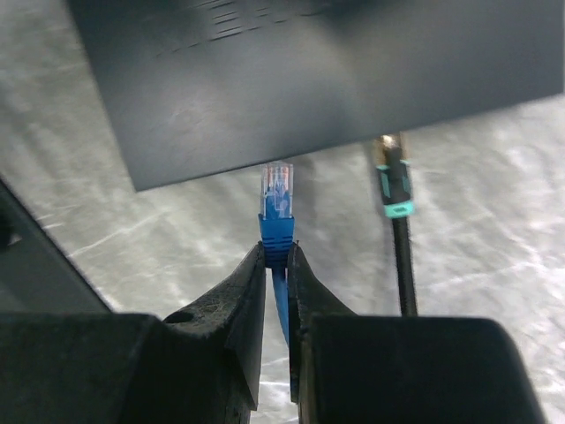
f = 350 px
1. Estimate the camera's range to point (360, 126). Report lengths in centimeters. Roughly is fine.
12
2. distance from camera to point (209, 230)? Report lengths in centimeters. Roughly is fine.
17
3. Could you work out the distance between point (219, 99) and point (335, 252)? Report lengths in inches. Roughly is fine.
3
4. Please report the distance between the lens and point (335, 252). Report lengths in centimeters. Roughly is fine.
17
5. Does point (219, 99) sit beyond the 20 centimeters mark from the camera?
nope
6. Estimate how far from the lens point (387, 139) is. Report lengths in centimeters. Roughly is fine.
13
